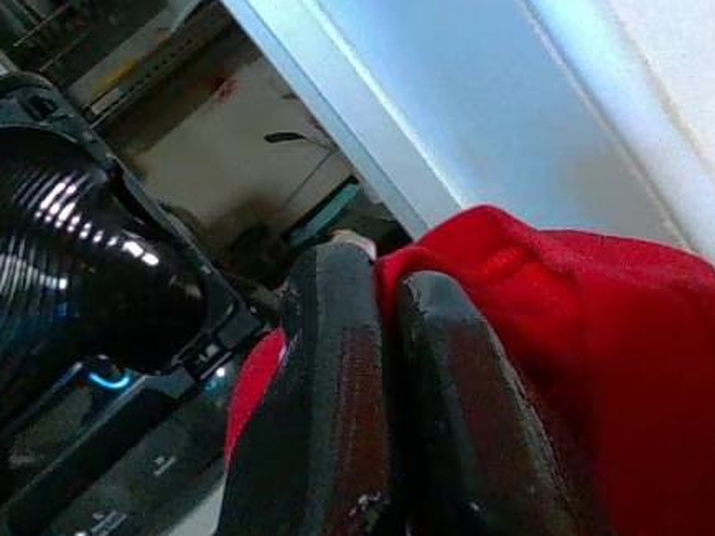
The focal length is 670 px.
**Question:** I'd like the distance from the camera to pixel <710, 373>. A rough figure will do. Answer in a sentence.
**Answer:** Pixel <710, 373> sits about 9 cm away.

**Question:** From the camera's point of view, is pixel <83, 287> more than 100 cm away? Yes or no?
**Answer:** no

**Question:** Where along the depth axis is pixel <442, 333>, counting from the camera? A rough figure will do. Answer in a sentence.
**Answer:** It's roughly 7 cm from the lens.

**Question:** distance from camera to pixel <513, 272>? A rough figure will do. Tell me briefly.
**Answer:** Maybe 10 cm.

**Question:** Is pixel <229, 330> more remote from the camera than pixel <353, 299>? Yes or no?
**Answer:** yes

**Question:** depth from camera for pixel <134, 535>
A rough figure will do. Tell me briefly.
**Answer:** Somewhere near 77 cm.

